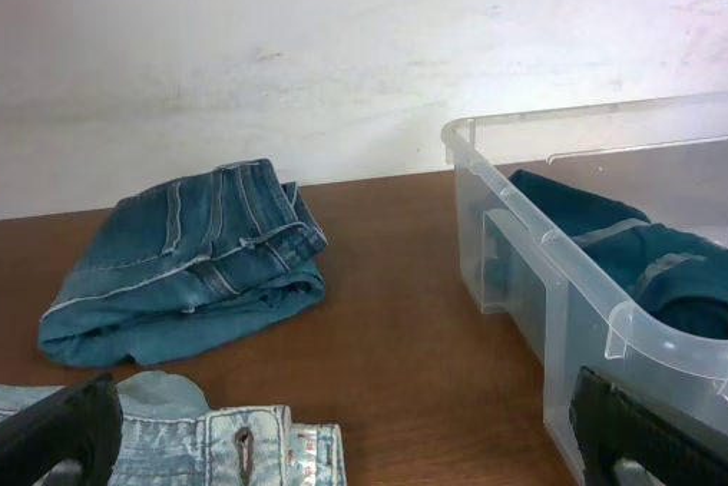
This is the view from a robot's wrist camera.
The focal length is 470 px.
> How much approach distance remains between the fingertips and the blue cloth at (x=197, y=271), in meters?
The fingertips would draw even with the blue cloth at (x=197, y=271) after a forward move of 0.25 meters.
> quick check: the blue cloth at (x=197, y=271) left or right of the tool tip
The blue cloth at (x=197, y=271) is positioned to the gripper's left.
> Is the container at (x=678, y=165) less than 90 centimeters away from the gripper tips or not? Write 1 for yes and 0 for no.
1
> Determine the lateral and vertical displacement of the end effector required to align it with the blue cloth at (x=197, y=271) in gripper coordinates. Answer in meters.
To line the gripper up with the blue cloth at (x=197, y=271) in its own frame, it should move 0.12 meters left and 0.12 meters down.
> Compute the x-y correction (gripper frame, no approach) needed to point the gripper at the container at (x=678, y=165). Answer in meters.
In gripper coordinates, pointing the fingers straight at the container at (x=678, y=165) calls for a shift of 0.30 meters right and 0.06 meters down.
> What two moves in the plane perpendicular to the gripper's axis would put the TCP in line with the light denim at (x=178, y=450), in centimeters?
To line the gripper up with the light denim at (x=178, y=450) in its own frame, it should move 9 centimeters left and 14 centimeters down.
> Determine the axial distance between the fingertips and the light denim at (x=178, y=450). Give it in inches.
Only counting the approach direction, the light denim at (x=178, y=450) is forward of the fingertip plane by 4 inches.
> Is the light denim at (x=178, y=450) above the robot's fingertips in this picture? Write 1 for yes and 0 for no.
0.
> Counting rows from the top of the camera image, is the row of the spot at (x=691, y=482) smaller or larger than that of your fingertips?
The row number is larger for the spot at (x=691, y=482).
